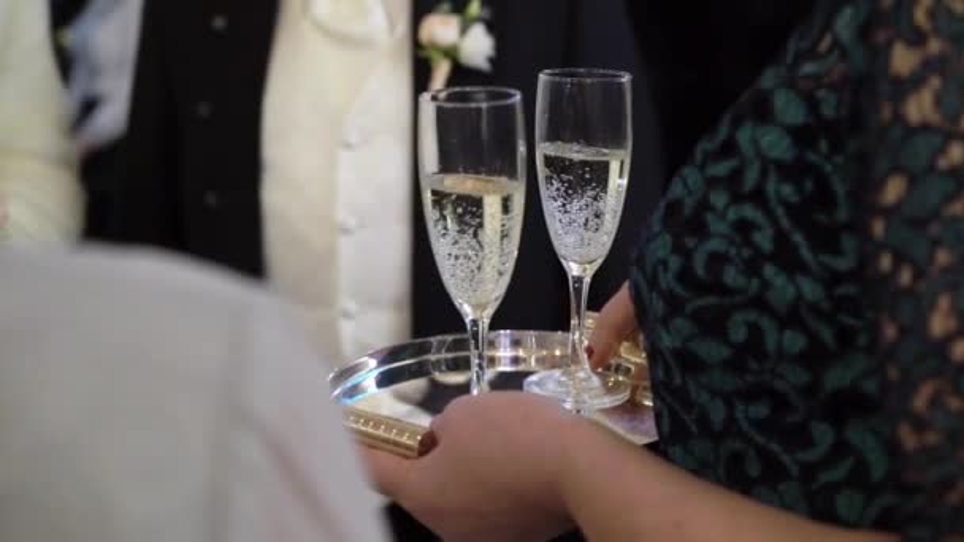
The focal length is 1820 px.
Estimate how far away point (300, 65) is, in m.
1.53
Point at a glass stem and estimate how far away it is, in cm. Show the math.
Location: (577, 320)
Opposite edges: (577, 370), (579, 274)
Size in pixels = √((579 − 577)² + (370 − 274)²) = 96 px
Real size ≈ 6.0 cm
Distance from the camera = focal length × real size ÷ size in pixels = 1820 × 6.0 ÷ 96 = 113.8 cm
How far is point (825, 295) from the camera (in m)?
0.84
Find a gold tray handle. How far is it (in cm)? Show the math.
Location: (389, 435)
Opposite edges: (346, 420), (433, 447)
Size in pixels = √((433 − 346)² + (447 − 420)²) = 91 px
Real size ≈ 5.0 cm
Distance from the camera = focal length × real size ÷ size in pixels = 1820 × 5.0 ÷ 91 = 100.0 cm
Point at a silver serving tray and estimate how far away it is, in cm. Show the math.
Location: (444, 376)
Opposite edges: (333, 392), (647, 382)
Size in pixels = √((647 − 333)² + (392 − 382)²) = 314 px
Real size ≈ 20.7 cm
Distance from the camera = focal length × real size ÷ size in pixels = 1820 × 20.7 ÷ 314 = 120.0 cm
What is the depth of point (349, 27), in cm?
149.5
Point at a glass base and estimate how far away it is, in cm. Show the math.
Location: (579, 389)
Opposite edges: (525, 381), (628, 396)
Size in pixels = √((628 − 525)² + (396 − 381)²) = 104 px
Real size ≈ 6.5 cm
Distance from the camera = focal length × real size ÷ size in pixels = 1820 × 6.5 ÷ 104 = 113.8 cm
